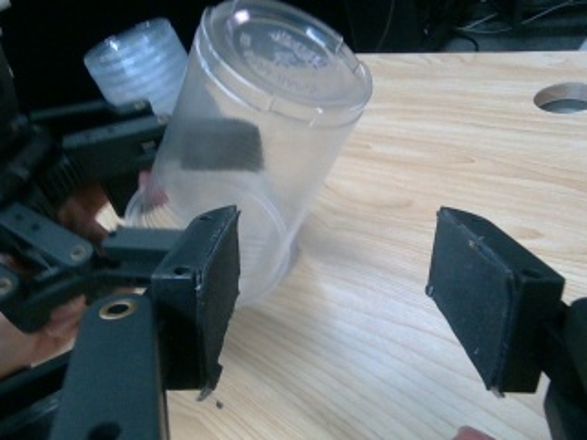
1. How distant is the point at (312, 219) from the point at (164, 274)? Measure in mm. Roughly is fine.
276
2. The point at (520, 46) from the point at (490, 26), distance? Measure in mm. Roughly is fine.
268
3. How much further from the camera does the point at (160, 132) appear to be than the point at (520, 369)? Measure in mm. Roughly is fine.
102
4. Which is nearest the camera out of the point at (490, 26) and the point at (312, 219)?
point at (312, 219)
